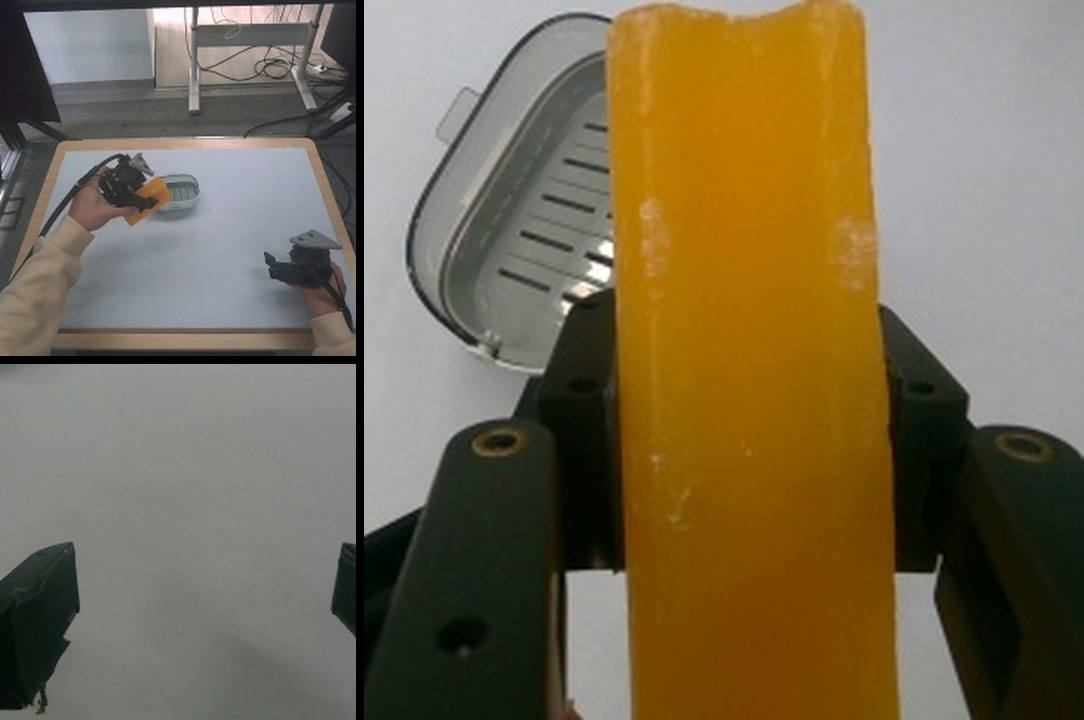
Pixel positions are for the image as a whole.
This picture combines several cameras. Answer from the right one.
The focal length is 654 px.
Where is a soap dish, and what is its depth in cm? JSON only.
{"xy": [515, 244], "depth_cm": 22.4}
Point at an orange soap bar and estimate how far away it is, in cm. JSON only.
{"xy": [752, 361], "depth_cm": 7.8}
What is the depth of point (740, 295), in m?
0.08
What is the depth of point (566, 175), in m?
0.23
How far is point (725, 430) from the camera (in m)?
0.08
